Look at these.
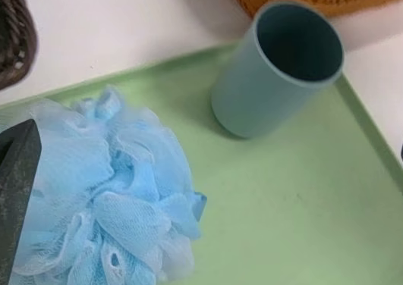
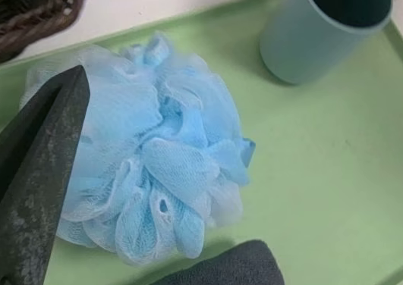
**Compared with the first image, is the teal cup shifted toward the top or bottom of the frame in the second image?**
top

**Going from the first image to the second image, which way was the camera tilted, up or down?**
down

